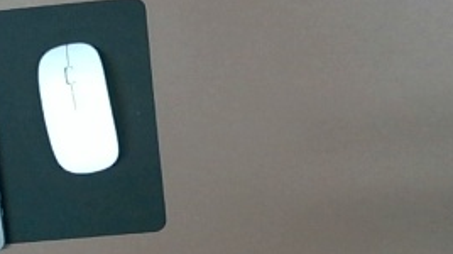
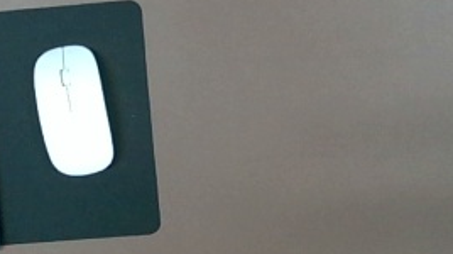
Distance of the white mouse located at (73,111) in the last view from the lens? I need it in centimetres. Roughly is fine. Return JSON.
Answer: {"estimate_cm": 57}
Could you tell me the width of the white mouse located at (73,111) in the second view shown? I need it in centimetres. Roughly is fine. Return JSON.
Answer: {"estimate_cm": 6}
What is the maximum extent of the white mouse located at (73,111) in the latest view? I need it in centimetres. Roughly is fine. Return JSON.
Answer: {"estimate_cm": 11}
